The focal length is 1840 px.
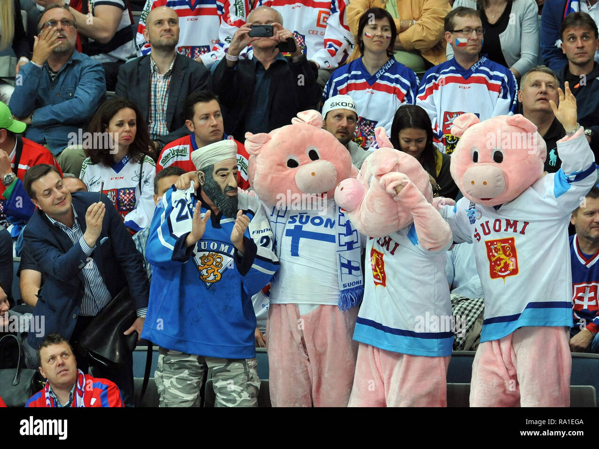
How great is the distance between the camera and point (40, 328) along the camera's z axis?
32.5 ft

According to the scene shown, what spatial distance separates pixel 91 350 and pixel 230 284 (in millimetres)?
999

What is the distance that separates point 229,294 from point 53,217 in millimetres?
1378

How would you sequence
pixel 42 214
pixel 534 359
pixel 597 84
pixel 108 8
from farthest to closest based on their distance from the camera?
pixel 108 8 → pixel 597 84 → pixel 42 214 → pixel 534 359

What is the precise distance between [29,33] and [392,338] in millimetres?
8032

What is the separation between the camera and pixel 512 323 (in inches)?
332

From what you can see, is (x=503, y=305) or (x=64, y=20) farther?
(x=64, y=20)

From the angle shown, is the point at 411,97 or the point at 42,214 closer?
the point at 42,214

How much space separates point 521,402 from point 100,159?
4896 millimetres

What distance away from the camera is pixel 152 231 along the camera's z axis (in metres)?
9.41

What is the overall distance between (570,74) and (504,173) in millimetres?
4966

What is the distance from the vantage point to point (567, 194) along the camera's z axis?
8295mm

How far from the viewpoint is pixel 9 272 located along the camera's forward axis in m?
10.8

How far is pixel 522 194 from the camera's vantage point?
864 centimetres

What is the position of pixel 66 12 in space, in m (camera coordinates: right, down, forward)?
(-1.78, -1.62, 14.02)

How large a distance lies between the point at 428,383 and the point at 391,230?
28.9 inches

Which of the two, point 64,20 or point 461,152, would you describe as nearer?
point 461,152

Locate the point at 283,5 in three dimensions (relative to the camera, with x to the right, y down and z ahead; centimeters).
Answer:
(-13, -178, 1491)

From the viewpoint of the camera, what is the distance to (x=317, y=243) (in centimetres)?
921

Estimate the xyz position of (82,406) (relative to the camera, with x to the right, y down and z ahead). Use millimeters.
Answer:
(-1071, 896, 9072)

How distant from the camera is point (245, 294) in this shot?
368 inches

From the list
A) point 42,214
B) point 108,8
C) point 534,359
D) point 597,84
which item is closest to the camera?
point 534,359

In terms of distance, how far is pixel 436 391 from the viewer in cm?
863
